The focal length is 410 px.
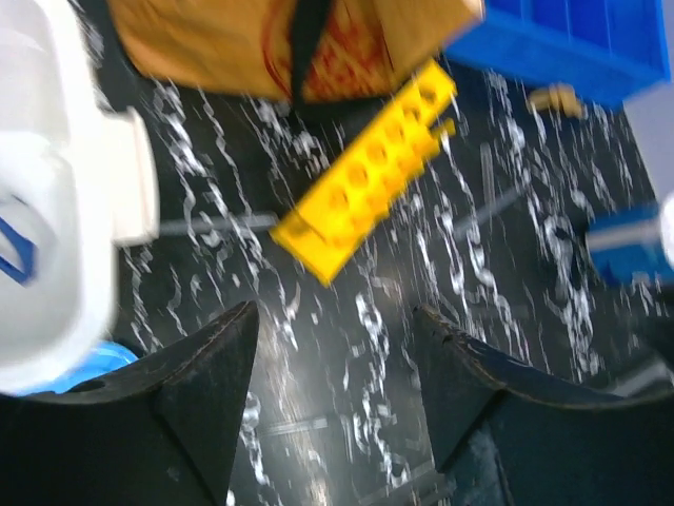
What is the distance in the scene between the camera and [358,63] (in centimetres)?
38.7

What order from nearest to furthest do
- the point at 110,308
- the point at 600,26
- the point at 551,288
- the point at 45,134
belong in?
the point at 110,308, the point at 45,134, the point at 551,288, the point at 600,26

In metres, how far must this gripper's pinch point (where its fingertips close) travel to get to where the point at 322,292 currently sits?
0.294

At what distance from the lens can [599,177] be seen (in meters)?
0.634

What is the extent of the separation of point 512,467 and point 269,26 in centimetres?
38.9

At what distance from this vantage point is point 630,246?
0.535 metres

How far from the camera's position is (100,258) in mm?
214

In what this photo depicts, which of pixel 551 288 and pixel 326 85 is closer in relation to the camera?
pixel 326 85

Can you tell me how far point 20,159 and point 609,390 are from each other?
74.5 centimetres

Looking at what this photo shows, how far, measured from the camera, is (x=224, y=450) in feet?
0.361

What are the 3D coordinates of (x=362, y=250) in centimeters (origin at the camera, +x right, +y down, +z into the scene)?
(2.8, -0.7, 46.7)

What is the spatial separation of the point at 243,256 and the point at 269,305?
0.056m

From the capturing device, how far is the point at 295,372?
1.369 feet

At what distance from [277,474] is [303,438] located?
4.1 centimetres

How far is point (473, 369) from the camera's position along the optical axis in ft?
0.280

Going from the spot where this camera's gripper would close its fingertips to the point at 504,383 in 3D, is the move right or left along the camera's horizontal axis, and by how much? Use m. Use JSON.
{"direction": "right", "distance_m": 0.033}

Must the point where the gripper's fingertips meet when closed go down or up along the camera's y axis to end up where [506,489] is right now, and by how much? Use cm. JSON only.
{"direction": "down", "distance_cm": 2.2}

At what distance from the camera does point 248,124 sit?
17.43 inches

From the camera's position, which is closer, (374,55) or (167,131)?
(374,55)

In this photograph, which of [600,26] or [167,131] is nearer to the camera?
[167,131]

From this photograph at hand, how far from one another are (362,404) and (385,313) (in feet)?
0.331

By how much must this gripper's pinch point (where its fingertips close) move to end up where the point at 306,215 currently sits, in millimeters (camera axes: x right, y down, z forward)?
(-25, -55, 203)

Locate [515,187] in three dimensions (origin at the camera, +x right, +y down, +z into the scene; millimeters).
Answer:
(245, -97, 566)

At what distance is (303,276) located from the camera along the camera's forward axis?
1.433 feet

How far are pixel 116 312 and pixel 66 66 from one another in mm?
218

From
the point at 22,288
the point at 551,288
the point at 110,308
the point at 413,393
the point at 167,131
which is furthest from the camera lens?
the point at 551,288

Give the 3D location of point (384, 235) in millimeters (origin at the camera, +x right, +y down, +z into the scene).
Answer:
(54, -25, 480)
